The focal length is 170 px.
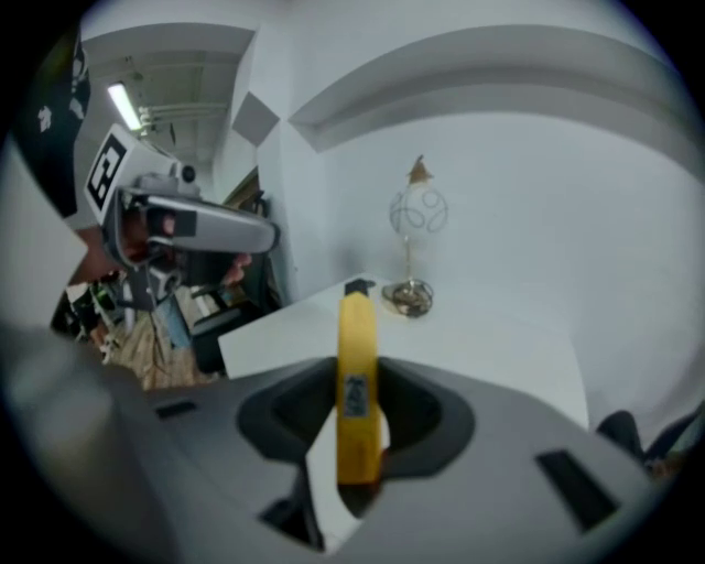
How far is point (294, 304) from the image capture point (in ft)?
1.74

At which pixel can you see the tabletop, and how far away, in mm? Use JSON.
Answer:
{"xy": [485, 337], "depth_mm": 346}

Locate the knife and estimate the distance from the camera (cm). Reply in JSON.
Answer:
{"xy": [356, 362], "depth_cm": 10.9}

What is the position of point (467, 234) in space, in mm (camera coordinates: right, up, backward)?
(323, 129, -414)

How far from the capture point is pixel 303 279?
35.29 inches

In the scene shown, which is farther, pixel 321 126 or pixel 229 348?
pixel 321 126

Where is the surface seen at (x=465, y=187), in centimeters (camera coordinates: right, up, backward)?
(30.3, 25.0, -37.2)

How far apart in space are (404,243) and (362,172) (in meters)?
0.33

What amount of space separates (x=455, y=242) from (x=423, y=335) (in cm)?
28.9

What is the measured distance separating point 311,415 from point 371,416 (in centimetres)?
4.1

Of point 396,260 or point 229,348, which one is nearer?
point 229,348

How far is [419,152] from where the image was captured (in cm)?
41.6

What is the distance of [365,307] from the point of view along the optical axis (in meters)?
0.13

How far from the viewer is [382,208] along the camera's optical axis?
0.58 meters

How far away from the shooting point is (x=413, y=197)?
30.4 centimetres

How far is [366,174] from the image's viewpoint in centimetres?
57.6

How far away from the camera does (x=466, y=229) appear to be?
1.354 feet

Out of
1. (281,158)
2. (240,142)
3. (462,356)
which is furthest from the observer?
(240,142)

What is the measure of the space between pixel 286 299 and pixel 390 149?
41.60 inches
